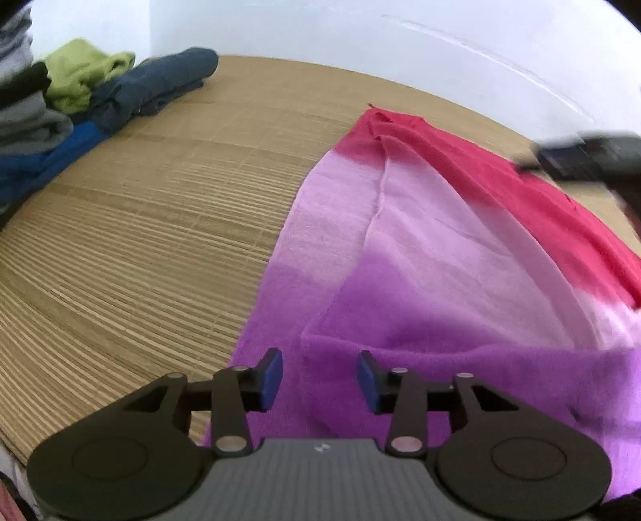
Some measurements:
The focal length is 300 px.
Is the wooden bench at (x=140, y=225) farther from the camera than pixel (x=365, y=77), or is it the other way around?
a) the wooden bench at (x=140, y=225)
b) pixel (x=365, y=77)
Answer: b
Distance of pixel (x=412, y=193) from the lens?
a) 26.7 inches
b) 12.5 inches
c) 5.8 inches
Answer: b
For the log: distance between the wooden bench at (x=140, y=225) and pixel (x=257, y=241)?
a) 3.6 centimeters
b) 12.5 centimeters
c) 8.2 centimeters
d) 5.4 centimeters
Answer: b
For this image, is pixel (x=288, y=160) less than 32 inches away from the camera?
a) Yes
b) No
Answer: a
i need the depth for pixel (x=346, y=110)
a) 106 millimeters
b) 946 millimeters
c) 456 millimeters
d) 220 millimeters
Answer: c
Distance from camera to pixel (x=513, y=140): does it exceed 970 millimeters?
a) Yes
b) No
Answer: b
